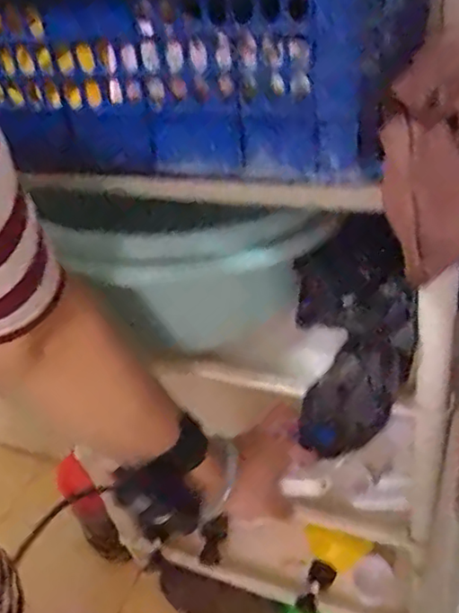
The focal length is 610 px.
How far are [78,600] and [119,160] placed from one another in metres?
0.754

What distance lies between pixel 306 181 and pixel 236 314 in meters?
0.186

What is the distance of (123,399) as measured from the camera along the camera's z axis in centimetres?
43.8

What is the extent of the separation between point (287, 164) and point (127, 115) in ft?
0.376

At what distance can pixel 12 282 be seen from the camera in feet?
1.101

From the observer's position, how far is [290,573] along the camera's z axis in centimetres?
79.6

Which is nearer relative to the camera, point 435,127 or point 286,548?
point 435,127

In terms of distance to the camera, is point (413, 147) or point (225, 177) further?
point (225, 177)

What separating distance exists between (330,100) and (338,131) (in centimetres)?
1.8

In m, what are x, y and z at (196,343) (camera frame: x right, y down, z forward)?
(-0.030, 0.034, 0.547)

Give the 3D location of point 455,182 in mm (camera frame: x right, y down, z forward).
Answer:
(129, -71, 345)

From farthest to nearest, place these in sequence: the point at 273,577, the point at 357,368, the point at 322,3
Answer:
1. the point at 273,577
2. the point at 357,368
3. the point at 322,3

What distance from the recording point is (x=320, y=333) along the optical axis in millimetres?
519

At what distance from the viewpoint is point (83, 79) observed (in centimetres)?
40.9

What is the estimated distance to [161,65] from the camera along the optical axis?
15.07 inches

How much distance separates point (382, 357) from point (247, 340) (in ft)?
0.431

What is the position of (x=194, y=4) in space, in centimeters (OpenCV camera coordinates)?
(-2.0, -17.6, 36.4)

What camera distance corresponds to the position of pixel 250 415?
0.873 metres

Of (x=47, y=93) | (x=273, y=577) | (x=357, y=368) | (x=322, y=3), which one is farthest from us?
(x=273, y=577)

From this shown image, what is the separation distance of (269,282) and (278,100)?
17.8cm

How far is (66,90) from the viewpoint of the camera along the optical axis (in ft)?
1.369

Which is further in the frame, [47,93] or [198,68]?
[47,93]

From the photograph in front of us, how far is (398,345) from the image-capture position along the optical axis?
456 millimetres
